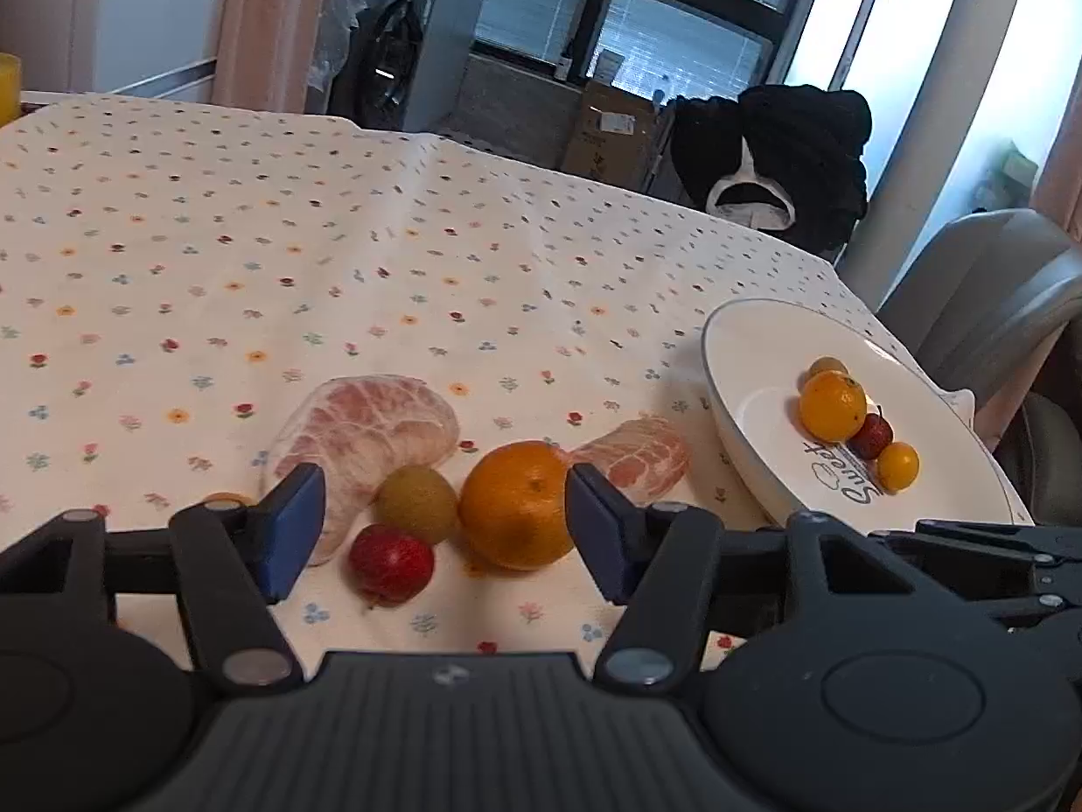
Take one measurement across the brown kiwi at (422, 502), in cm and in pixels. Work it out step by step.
Physical size ≈ 2.6 cm
Opposite edges: (381, 484), (457, 518)
Size in the image = √((457 − 381)² + (518 − 484)²) = 83 px
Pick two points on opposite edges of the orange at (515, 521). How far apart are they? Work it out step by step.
Physical size ≈ 4.2 cm
Opposite edges: (514, 443), (516, 573)
Size in the image = √((516 − 514)² + (573 − 443)²) = 130 px
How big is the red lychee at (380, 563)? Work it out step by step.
Physical size ≈ 2.5 cm
Opposite edges: (350, 548), (426, 586)
Size in the image = √((426 − 350)² + (586 − 548)²) = 85 px
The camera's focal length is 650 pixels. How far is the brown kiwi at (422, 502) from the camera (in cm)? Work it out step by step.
Depth = focal length × physical size / size in the image = 650 × 2.6 / 83 = 20.4 cm
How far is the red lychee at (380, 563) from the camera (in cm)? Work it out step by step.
Depth = focal length × physical size / size in the image = 650 × 2.5 / 85 = 19.1 cm
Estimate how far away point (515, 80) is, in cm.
266.3
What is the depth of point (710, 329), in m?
0.298
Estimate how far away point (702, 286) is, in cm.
42.6
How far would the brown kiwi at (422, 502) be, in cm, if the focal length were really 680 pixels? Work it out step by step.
Depth = focal length × physical size / size in the image = 680 × 2.6 / 83 = 21.3 cm
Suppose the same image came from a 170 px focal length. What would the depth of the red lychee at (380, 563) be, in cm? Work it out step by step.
Depth = focal length × physical size / size in the image = 170 × 2.5 / 85 = 5.0 cm
